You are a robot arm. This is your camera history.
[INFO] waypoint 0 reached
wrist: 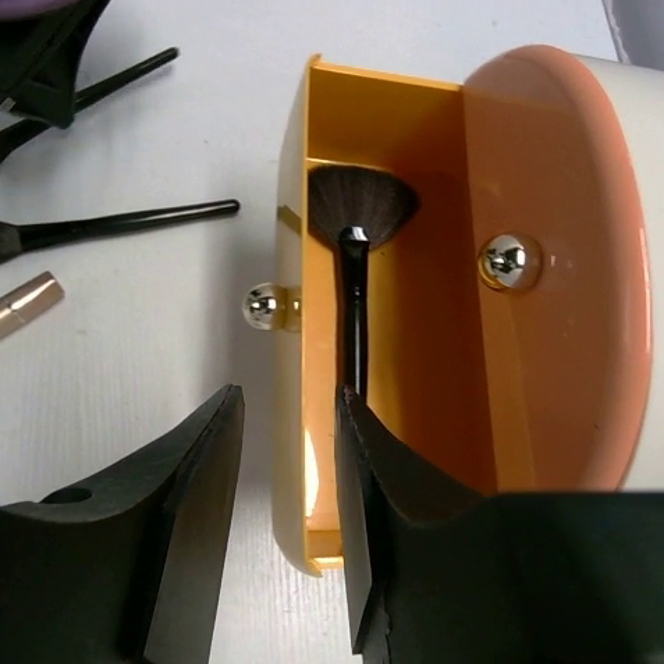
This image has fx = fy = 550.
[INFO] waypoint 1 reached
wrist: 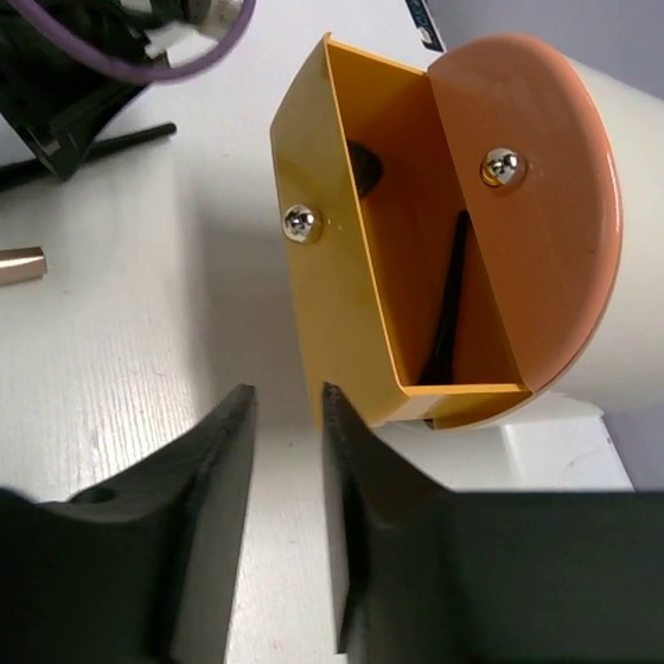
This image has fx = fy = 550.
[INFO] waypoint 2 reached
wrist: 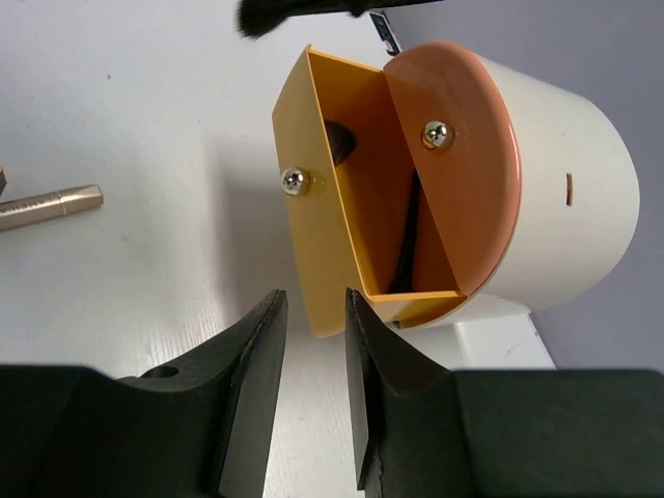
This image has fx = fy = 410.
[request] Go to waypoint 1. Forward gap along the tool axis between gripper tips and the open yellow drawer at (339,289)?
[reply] Looks like 11.7 centimetres.
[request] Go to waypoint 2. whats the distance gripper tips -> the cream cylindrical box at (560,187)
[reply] It measures 21.3 centimetres.
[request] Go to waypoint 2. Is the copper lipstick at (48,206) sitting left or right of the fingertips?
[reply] Going by the photo, left.
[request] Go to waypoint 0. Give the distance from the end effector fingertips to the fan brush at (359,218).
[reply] Estimated at 17.3 centimetres.
